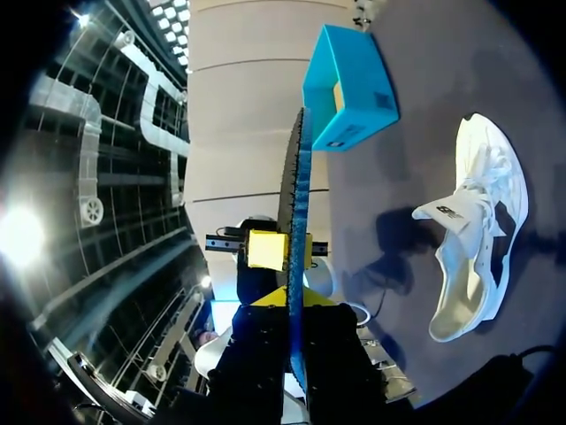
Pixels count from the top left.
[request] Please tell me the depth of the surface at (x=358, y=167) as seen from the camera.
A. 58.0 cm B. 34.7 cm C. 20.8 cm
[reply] A.
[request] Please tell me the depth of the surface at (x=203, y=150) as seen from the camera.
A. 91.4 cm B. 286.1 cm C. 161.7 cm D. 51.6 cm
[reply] C.
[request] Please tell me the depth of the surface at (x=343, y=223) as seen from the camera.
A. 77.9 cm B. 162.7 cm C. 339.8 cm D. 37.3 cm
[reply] A.
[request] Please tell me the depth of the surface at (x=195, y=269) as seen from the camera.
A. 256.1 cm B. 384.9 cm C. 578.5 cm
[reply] C.
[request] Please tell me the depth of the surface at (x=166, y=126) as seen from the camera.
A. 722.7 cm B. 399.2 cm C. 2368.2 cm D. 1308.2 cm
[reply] B.
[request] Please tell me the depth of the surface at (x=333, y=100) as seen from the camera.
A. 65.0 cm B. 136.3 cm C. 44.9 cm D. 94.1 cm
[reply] A.
